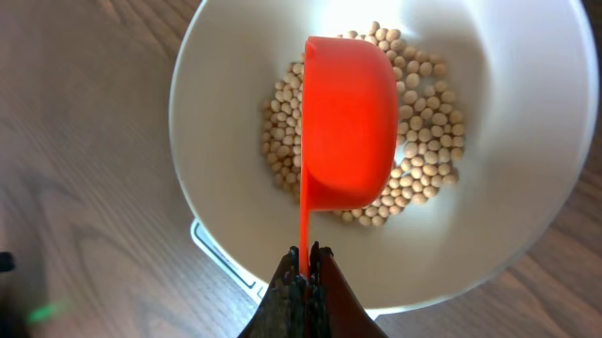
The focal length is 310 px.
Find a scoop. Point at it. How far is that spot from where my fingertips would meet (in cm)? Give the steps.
Where the fingertips would meet: at (297, 279), depth ≈ 9.5 cm
Scoop: at (350, 90), depth ≈ 9.2 cm
Ahead = object depth - fingertip depth = 9.2 - 9.5 = -0.3 cm
Right of the fingertips ≈ 1.6 cm
Down from the fingertips ≈ -5.8 cm
Straight-line distance = sqrt(ahead^2 + right^2 + down^2) = sqrt((-0.3)^2 + 1.6^2 + (-5.8)^2) = 6.0 cm
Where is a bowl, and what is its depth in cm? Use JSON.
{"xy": [514, 43], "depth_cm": 11.9}
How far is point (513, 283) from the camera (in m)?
0.19
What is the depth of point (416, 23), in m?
0.16
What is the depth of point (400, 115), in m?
0.17
